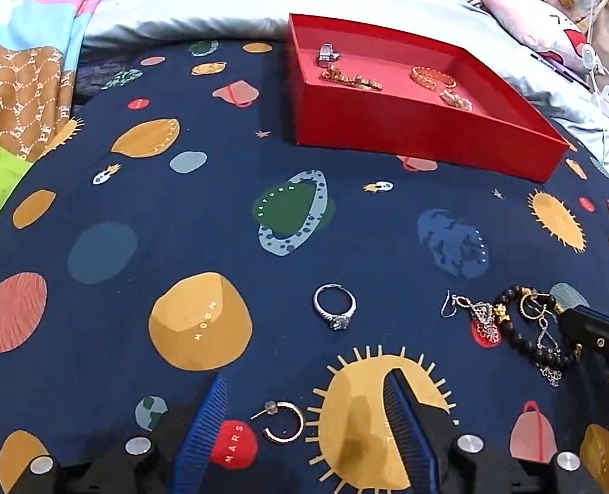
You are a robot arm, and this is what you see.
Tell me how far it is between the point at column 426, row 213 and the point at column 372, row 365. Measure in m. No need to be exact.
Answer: 0.11
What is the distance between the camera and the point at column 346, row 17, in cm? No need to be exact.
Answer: 41
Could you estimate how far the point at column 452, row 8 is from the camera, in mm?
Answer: 833
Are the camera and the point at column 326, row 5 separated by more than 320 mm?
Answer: Yep
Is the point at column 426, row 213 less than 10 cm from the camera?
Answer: Nope
